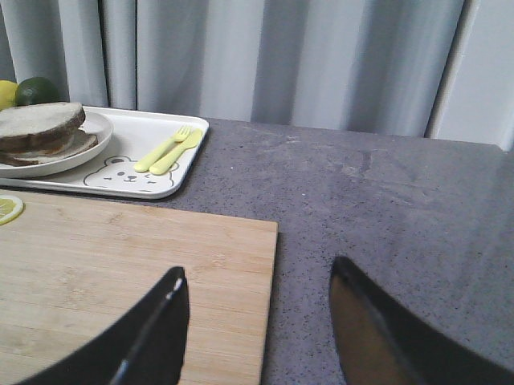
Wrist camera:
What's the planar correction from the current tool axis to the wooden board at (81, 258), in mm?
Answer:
left: 163 mm, then down: 122 mm
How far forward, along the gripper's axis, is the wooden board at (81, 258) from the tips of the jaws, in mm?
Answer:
around 219 mm
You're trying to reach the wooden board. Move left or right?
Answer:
left
